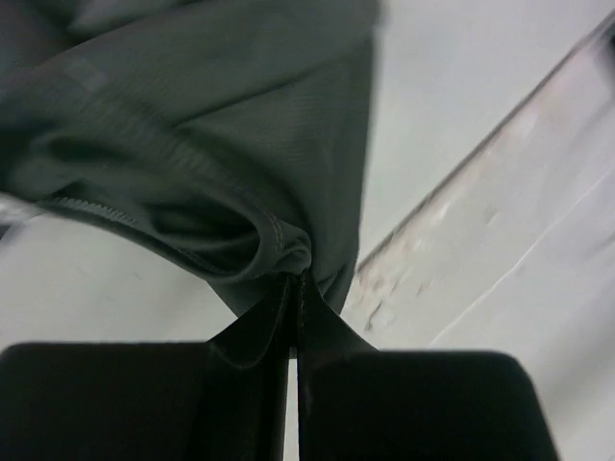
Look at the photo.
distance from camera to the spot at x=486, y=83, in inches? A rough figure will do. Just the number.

10

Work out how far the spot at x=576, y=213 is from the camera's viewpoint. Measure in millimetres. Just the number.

287

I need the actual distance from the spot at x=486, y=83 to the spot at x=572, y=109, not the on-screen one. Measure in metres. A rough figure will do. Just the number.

0.07

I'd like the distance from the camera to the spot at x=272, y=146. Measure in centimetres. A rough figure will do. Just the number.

20

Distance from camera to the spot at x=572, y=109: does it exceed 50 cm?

No.

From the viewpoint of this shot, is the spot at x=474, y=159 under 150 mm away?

No.

